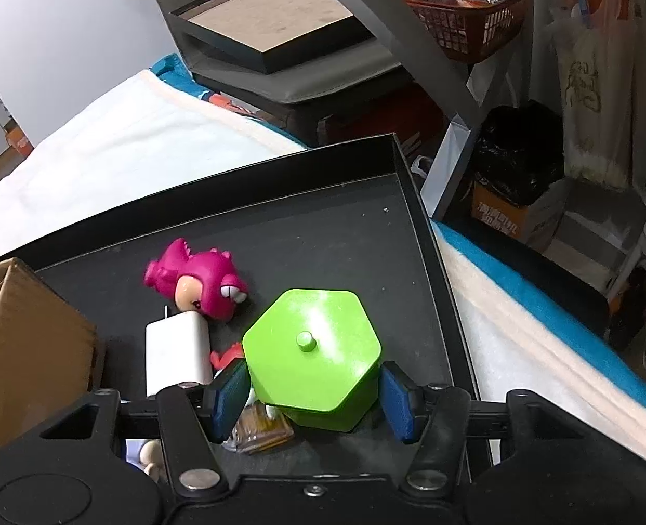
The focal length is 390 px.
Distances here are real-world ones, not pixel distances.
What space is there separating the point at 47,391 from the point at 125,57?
1615mm

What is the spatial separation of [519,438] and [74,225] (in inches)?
13.01

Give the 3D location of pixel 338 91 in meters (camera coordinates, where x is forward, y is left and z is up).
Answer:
(0.454, -0.020, 0.215)

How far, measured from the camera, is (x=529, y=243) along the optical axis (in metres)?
0.621

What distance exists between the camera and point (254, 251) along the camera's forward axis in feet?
0.832

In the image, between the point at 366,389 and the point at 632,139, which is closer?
the point at 366,389

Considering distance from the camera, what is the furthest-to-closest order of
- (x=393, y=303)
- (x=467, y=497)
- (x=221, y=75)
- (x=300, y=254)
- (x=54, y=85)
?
(x=54, y=85) > (x=221, y=75) > (x=300, y=254) > (x=393, y=303) > (x=467, y=497)

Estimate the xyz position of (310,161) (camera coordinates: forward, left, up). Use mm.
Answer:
(256, 9, 68)

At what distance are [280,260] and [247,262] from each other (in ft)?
0.077

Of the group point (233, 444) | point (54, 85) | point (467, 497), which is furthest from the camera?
point (54, 85)

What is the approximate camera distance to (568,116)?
401 mm

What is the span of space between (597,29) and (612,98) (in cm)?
8.3

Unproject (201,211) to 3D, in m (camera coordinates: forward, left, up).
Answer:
(0.279, 0.091, 0.038)

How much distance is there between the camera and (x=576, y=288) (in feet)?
1.496

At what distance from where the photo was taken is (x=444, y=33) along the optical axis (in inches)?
15.25

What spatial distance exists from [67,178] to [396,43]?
17.56 inches

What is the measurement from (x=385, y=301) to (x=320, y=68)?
1.256 feet

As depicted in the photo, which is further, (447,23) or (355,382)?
(447,23)

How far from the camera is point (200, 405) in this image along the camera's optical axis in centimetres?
9.5

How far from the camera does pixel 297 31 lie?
1.771 ft

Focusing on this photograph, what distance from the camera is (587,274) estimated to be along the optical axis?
2.237 feet

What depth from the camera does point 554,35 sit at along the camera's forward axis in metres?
0.366

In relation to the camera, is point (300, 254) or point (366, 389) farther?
point (300, 254)
